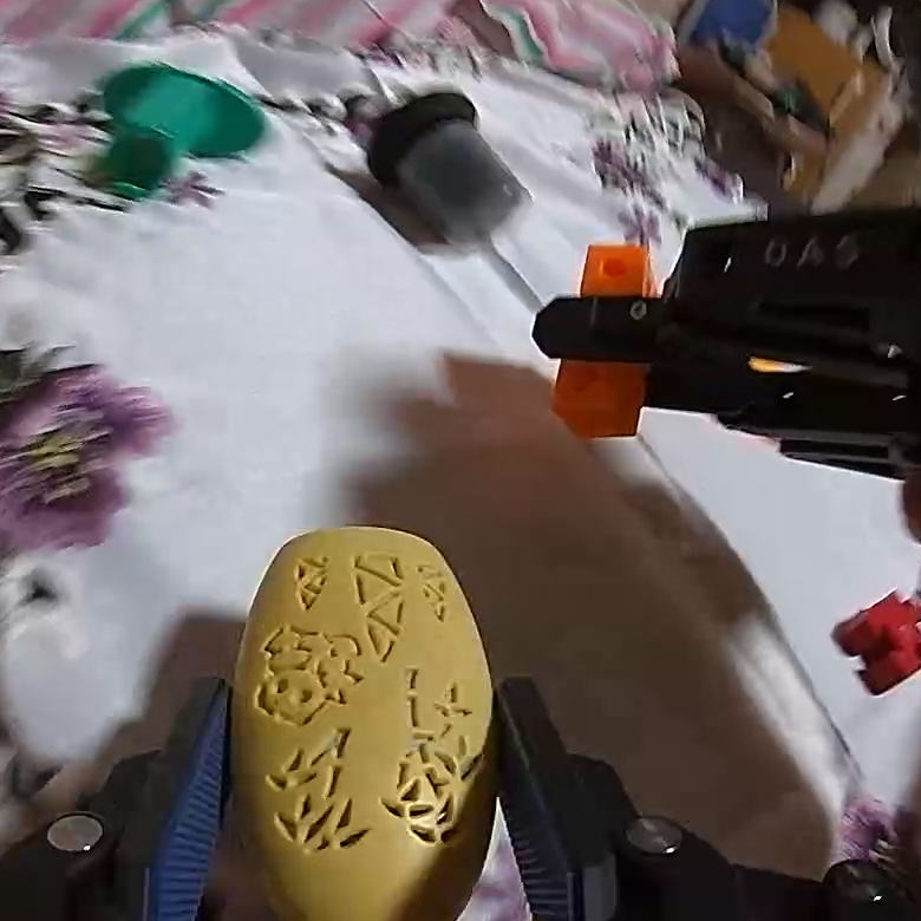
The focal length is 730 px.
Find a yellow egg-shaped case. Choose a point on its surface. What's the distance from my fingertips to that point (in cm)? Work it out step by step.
Where the fingertips would meet: at (360, 691), depth ≈ 13.1 cm
Yellow egg-shaped case: at (361, 681), depth ≈ 10.7 cm
Forward = object depth - fingertip depth = 10.7 - 13.1 = -2.4 cm
Right of the fingertips ≈ 0.0 cm
Down from the fingertips ≈ -0.8 cm
Straight-line distance = √(forward² + right² + down²) = √((-2.4)² + 0.0² + (-0.8)²) = 2.5 cm
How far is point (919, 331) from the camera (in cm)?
10.1
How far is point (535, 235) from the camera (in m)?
0.335
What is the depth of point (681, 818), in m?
0.157
